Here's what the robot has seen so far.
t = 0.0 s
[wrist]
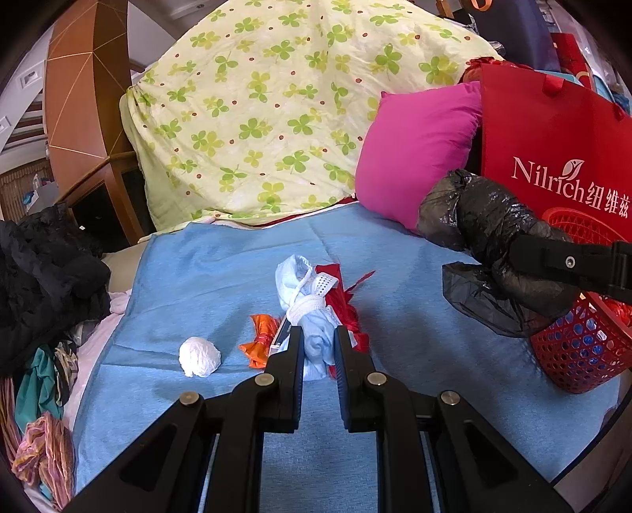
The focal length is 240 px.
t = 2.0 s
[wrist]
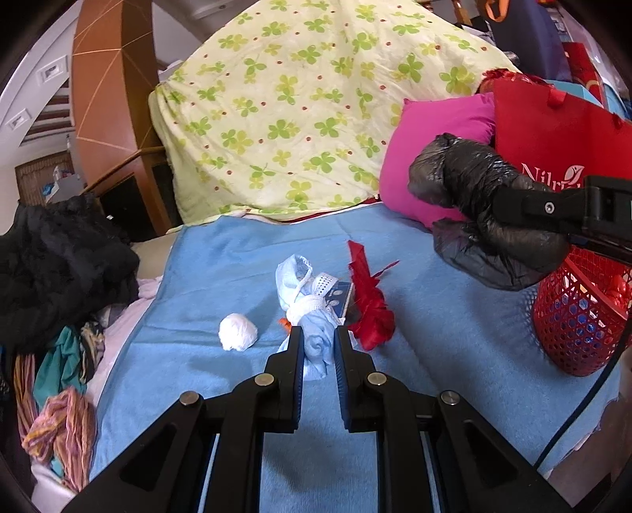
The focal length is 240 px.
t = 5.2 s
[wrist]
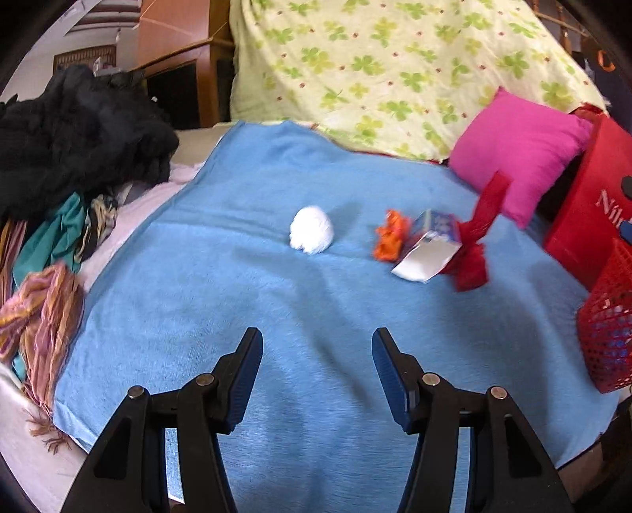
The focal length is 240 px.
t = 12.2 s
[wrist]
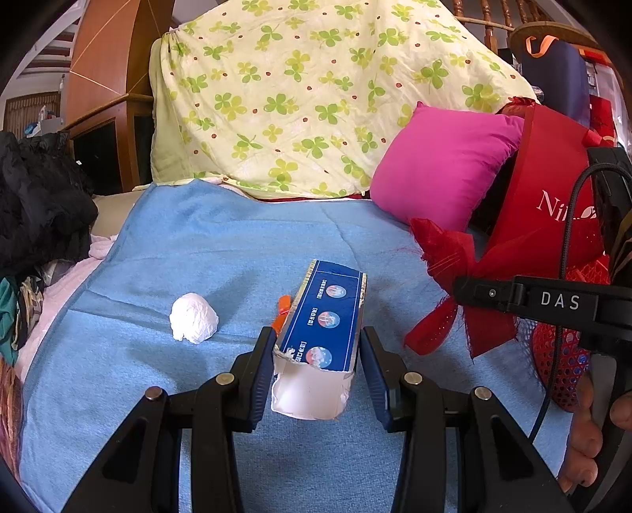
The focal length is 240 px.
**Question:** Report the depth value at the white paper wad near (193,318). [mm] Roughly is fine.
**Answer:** 231 millimeters.

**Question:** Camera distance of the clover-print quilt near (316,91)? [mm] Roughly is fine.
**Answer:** 759 millimeters.

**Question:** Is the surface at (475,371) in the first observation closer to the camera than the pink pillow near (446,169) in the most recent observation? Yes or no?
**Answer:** Yes.

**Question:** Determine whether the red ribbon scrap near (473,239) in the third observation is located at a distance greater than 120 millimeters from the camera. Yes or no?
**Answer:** Yes.

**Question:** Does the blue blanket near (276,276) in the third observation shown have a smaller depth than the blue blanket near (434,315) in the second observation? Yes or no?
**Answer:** Yes.

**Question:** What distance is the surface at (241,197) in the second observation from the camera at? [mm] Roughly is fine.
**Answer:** 870 millimeters.

